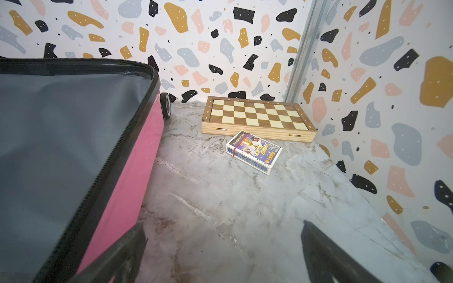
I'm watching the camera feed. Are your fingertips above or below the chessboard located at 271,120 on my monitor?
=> Below.
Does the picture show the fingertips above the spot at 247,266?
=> Yes.
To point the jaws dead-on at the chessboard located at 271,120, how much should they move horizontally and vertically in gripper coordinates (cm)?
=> Right by 10 cm, down by 3 cm.
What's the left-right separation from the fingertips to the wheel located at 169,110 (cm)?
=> Left by 12 cm.
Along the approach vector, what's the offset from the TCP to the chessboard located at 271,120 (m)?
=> 0.27 m.
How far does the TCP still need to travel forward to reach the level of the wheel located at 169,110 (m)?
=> 0.28 m.
